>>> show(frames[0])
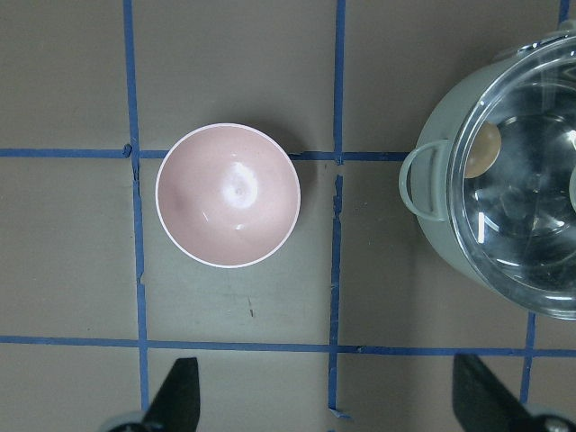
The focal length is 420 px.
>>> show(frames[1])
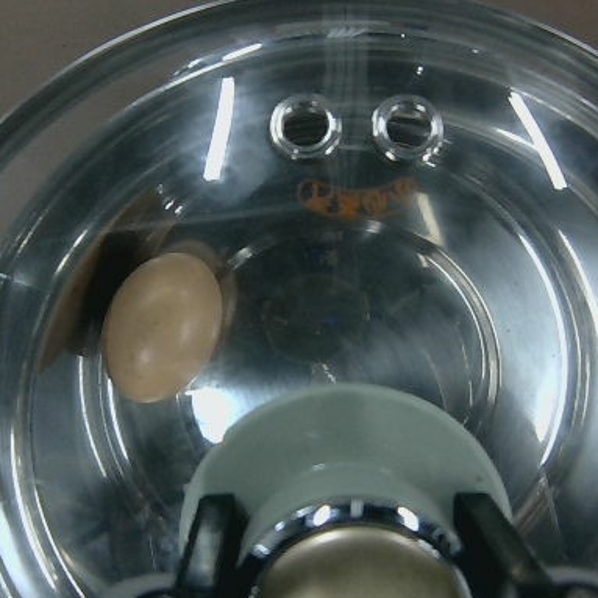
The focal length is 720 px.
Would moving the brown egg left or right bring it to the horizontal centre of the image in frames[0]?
left
